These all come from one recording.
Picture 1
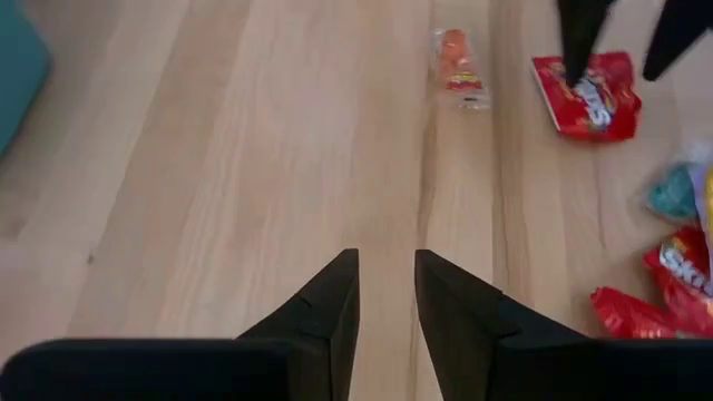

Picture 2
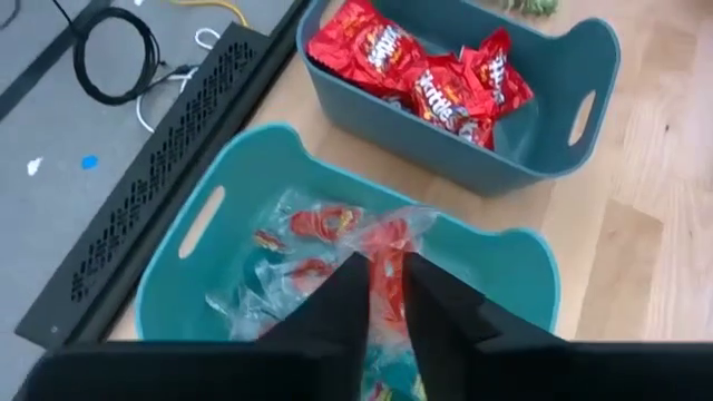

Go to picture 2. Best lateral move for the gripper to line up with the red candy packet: right.
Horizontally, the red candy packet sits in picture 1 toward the right.
